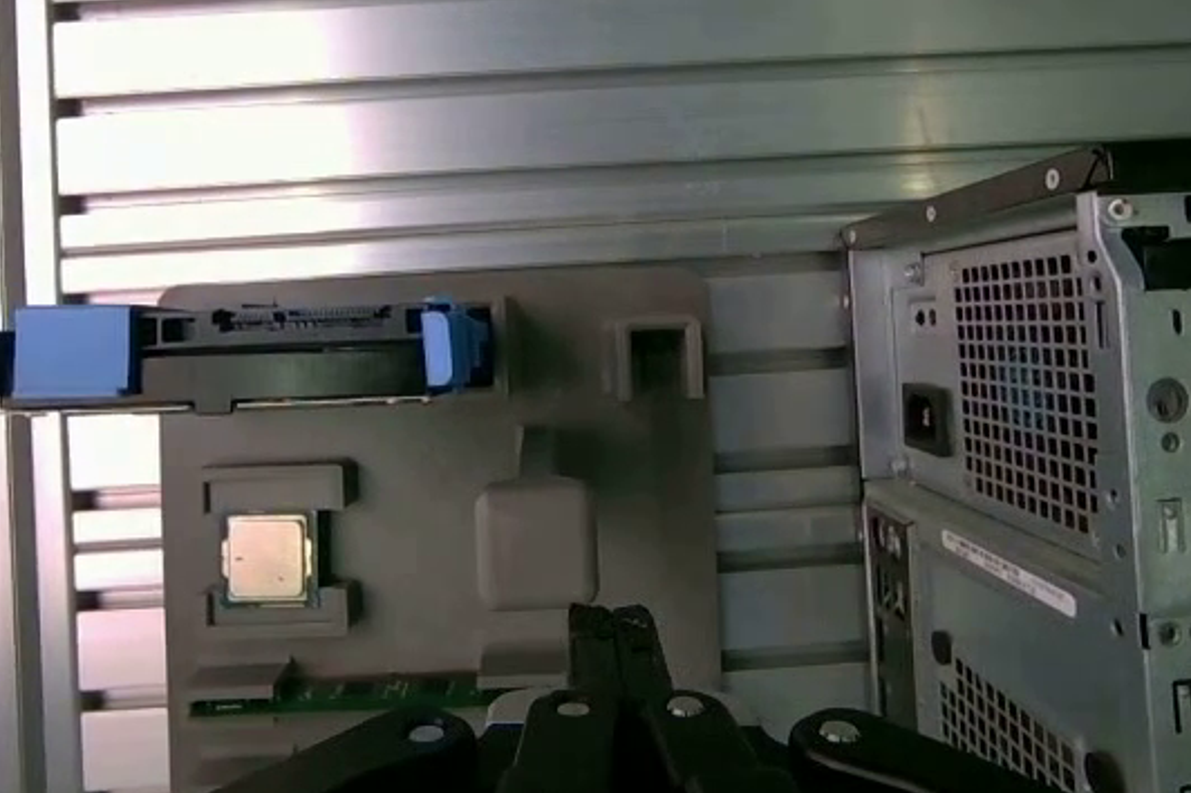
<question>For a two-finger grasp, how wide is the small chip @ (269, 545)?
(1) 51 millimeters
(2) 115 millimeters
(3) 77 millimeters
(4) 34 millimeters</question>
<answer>(4)</answer>
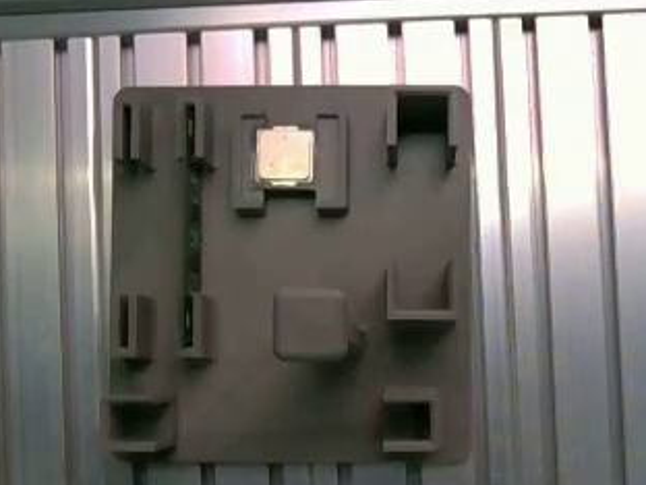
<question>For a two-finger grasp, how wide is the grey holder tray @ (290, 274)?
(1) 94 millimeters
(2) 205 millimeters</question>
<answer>(2)</answer>
